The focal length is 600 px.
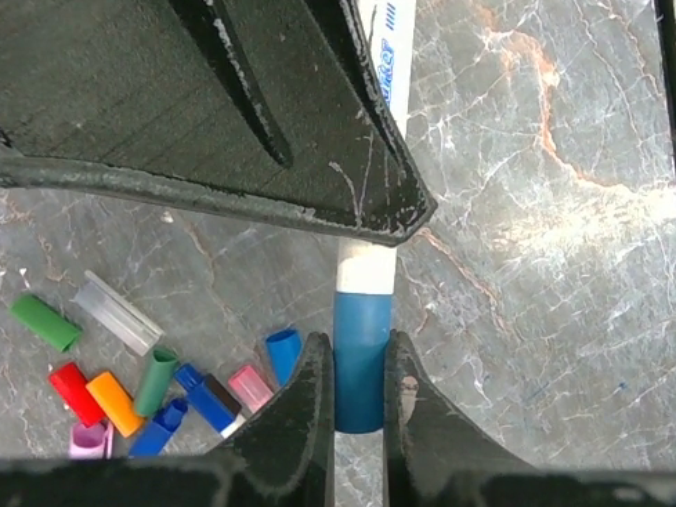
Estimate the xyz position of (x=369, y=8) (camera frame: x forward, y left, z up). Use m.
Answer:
(0.125, -0.007, 0.051)

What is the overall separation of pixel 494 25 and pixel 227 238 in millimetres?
140

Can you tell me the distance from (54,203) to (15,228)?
0.075 feet

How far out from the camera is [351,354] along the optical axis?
0.126 meters

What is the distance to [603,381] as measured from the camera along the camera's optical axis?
0.259 m

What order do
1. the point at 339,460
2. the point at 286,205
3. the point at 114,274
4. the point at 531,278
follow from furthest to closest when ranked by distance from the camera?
the point at 114,274
the point at 531,278
the point at 286,205
the point at 339,460

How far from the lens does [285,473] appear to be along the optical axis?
0.069m

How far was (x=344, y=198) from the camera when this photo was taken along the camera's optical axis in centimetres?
11.5

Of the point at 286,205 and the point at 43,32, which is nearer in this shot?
the point at 43,32

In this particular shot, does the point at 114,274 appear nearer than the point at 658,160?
No

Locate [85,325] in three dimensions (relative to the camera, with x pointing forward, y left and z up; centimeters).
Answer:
(28.1, 11.6, -3.3)

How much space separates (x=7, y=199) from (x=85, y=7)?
218mm

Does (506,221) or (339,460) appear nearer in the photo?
(339,460)

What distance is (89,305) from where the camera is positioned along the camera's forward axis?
270 millimetres

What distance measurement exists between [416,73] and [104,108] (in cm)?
17.4

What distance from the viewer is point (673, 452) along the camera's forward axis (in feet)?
0.860

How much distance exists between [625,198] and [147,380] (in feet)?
0.730

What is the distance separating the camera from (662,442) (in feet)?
0.859

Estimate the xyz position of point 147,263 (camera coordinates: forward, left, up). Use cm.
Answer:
(27.0, 8.4, -0.4)

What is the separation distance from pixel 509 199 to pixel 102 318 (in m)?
0.184

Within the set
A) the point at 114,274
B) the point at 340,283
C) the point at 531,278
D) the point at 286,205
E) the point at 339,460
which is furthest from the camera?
the point at 114,274

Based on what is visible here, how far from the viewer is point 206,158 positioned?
0.097 m

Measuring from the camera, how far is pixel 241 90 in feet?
0.317
